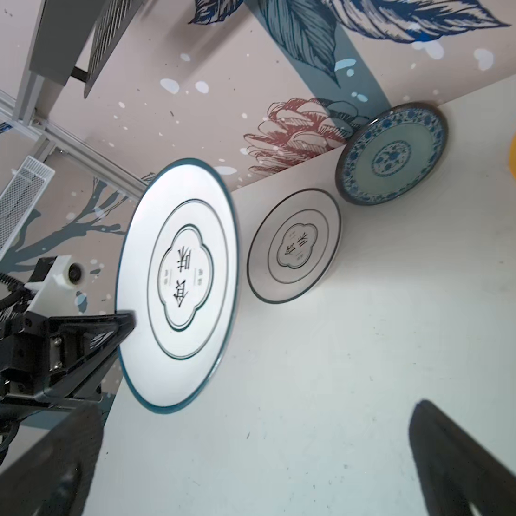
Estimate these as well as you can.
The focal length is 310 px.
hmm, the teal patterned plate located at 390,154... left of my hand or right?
I'm going with right.
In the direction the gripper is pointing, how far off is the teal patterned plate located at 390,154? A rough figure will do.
14 inches ahead.
